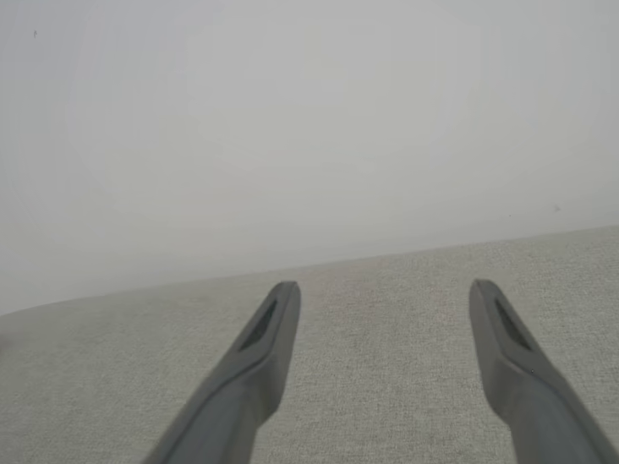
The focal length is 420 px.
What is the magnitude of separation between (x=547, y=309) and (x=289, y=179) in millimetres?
415

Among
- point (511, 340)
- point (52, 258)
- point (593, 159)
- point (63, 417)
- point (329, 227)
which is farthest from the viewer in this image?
point (52, 258)

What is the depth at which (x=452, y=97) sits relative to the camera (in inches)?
20.87

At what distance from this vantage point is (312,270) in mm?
487

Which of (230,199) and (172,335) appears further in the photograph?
(230,199)

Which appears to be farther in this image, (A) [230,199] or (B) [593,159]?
(A) [230,199]

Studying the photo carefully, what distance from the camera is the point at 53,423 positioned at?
0.375m

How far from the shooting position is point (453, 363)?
11.42 inches

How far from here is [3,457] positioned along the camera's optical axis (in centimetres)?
35.9

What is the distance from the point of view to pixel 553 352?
0.271 m

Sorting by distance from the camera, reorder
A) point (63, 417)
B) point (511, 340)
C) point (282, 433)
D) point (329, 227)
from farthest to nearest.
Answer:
point (329, 227), point (63, 417), point (282, 433), point (511, 340)

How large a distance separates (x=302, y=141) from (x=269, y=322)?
1.728ft

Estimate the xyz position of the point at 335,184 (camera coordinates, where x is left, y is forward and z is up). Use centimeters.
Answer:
(-3.9, 62.3, 7.0)

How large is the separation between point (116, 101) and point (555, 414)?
2.271 ft

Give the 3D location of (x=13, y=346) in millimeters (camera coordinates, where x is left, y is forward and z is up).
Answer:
(346, 547, -134)

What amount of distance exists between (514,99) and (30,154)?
73.0cm

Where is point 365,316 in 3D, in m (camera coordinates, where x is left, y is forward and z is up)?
(-0.050, 0.369, -0.075)

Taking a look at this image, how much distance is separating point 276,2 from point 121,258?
494mm

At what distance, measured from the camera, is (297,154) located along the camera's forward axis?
615 millimetres

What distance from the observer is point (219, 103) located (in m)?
0.607

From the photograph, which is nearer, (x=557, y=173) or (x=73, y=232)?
(x=557, y=173)

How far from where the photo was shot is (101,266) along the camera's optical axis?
31.06 inches

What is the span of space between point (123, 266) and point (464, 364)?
2.131 feet
